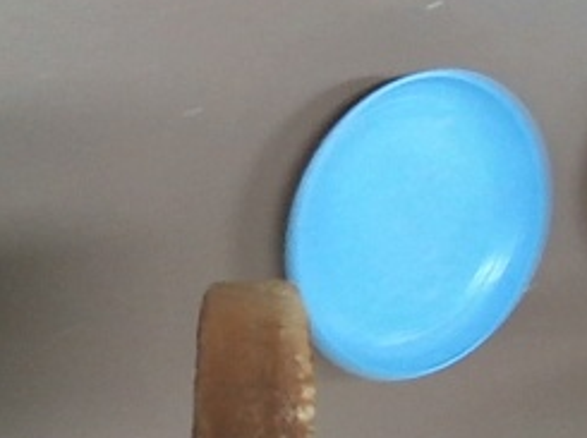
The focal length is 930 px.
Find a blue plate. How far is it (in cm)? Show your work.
Location: (422, 209)
Edges: (347, 366), (490, 81)
Apparent size = sqrt((490 - 347)**2 + (366 - 81)**2) = 319 px
True size ~ 20.3 cm
Distance = focal length * true size / apparent size = 930 * 20.3 / 319 = 59.2 cm
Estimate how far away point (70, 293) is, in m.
0.508
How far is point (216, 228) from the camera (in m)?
0.541
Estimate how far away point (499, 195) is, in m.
0.630
